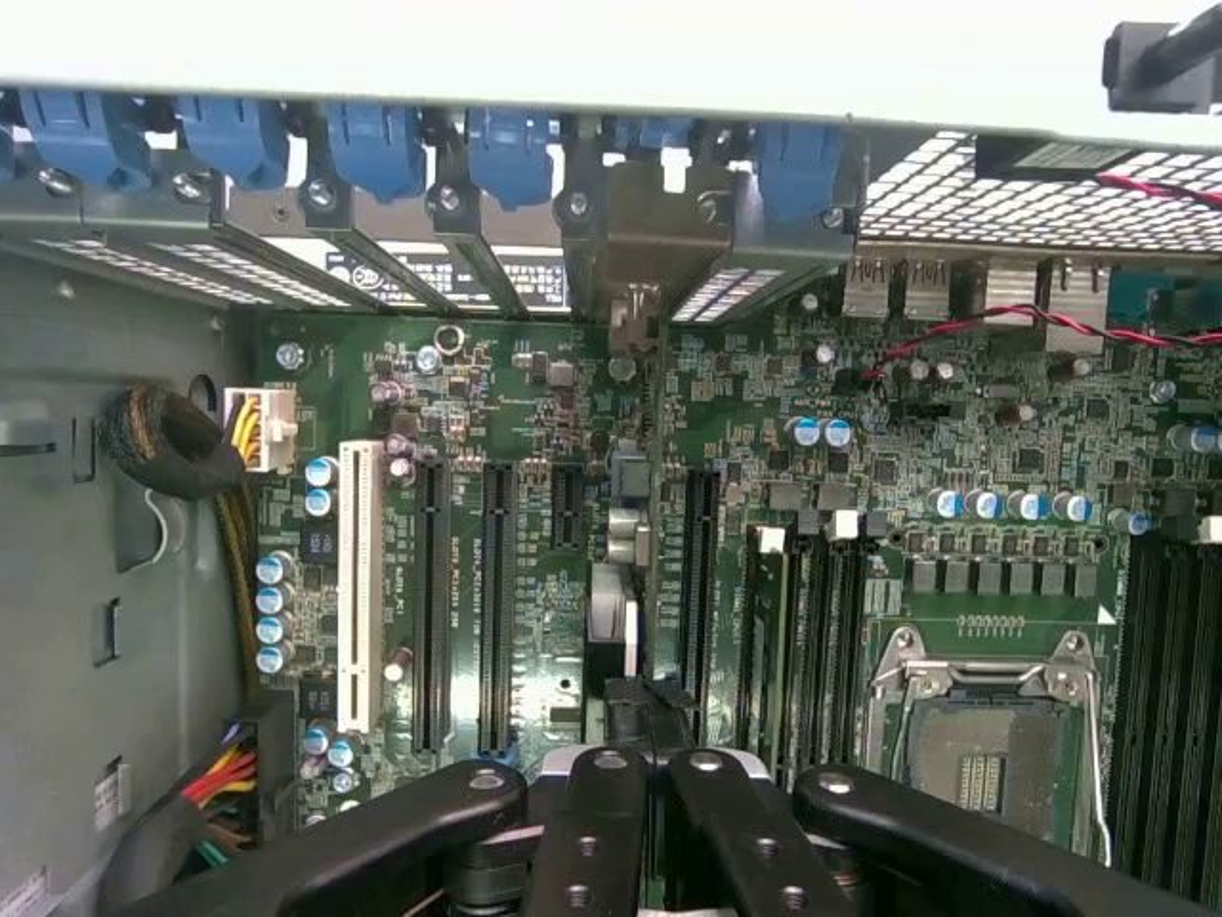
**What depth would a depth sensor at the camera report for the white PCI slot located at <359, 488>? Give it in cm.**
21.7

